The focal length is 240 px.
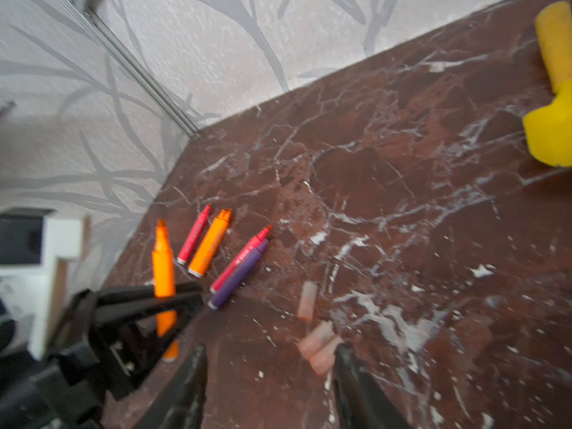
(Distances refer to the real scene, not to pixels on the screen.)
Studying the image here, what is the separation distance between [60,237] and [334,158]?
0.330 meters

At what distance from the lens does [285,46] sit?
541 millimetres

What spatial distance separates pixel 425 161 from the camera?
295 mm

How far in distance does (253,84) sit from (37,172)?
21.54 inches

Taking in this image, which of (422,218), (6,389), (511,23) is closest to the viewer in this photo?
(6,389)

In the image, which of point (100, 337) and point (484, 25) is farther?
point (484, 25)

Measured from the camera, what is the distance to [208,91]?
68.8cm

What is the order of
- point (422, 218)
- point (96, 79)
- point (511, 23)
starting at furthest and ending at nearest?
point (96, 79), point (511, 23), point (422, 218)

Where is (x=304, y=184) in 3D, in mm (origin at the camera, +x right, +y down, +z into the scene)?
(27, -43, 378)

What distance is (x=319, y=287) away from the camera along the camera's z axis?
275mm

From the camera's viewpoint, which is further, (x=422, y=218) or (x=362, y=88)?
(x=362, y=88)

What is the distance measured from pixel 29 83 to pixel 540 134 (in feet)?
2.863

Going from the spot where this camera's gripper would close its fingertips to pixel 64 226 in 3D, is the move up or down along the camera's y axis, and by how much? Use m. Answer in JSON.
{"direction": "up", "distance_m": 0.044}

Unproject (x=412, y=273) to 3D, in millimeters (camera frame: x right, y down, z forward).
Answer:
(118, 52, 238)

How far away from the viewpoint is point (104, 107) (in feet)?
2.043

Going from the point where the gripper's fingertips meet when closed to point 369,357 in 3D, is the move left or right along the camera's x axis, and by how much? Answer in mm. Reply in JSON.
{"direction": "right", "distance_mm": 81}

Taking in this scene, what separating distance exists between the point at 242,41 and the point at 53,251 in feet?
1.877

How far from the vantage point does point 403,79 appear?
1.280 ft

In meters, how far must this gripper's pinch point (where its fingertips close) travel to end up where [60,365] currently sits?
0.139

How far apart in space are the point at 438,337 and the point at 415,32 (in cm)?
48.8

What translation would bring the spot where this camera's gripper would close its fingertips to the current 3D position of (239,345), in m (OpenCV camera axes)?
(-0.048, 0.097, 0.192)

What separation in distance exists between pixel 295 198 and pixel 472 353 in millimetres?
252

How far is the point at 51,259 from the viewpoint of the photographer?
0.477 ft

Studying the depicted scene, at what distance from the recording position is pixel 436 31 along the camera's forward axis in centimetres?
41.4

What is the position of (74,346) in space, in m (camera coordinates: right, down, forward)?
(-0.135, 0.079, 0.143)

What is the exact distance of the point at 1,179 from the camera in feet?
1.517

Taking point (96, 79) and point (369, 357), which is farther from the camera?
point (96, 79)
